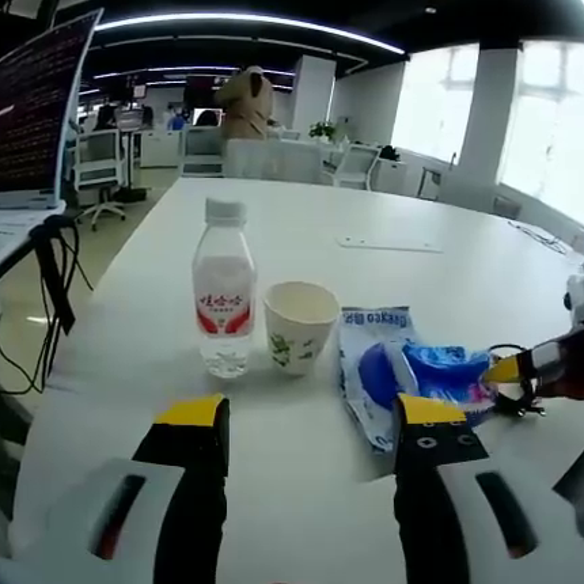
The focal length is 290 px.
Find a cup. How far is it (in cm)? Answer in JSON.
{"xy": [303, 330], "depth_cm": 24.9}
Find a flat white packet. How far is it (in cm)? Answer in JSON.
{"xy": [368, 359], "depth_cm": 30.0}
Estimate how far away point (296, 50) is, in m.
4.68
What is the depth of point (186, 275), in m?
0.42
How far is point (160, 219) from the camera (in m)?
0.61
